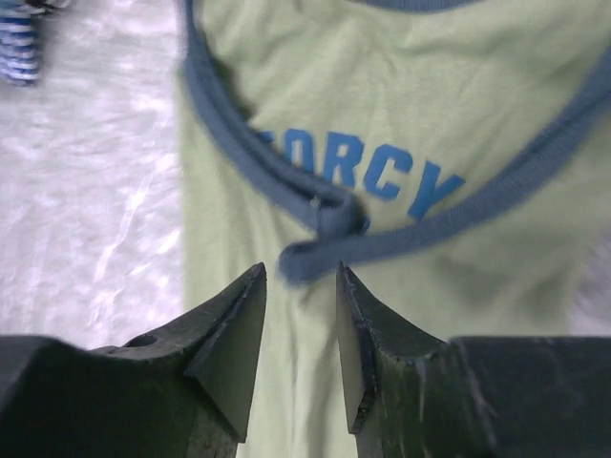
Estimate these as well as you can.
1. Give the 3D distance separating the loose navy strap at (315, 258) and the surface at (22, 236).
around 37.5 cm
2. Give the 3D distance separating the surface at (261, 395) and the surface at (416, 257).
around 15.7 cm
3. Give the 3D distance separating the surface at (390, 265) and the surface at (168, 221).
around 16.9 cm
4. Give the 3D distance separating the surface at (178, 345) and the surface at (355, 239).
around 13.1 cm
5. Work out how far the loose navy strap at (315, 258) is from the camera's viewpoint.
around 20.1 cm
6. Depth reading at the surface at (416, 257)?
around 18.7 cm
